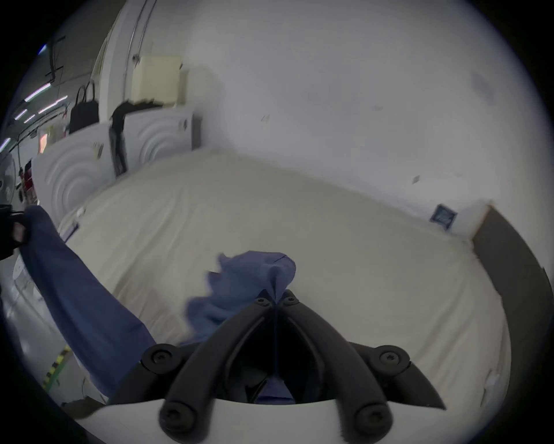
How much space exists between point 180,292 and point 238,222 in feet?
0.788

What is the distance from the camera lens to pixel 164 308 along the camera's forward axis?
0.224 m

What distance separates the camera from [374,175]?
31.46 inches

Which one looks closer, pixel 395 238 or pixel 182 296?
pixel 182 296

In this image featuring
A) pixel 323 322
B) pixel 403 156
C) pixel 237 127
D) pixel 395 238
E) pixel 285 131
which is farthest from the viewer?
pixel 237 127

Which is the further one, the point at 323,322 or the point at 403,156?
the point at 403,156

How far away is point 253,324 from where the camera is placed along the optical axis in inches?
2.81

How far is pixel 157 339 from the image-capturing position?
0.176 metres

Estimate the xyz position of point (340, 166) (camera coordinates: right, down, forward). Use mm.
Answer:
(366, -317, 865)

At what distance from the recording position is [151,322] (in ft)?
0.640

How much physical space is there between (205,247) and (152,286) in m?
0.151

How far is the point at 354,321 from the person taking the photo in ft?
0.825

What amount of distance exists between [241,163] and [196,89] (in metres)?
0.946

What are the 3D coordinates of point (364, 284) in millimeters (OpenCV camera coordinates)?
(198, 142, 322)

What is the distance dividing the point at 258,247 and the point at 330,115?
812mm

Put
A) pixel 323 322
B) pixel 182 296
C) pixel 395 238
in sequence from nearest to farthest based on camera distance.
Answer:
1. pixel 323 322
2. pixel 182 296
3. pixel 395 238

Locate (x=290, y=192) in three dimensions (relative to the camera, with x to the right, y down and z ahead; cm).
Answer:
(5.2, -11.8, 63.9)

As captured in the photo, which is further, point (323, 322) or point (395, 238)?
point (395, 238)

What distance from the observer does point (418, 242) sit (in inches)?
18.73

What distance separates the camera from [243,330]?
0.065 meters

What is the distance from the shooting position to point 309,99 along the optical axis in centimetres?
74.7

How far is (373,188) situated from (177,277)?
0.988 m

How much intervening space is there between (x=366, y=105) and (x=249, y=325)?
39.03 inches
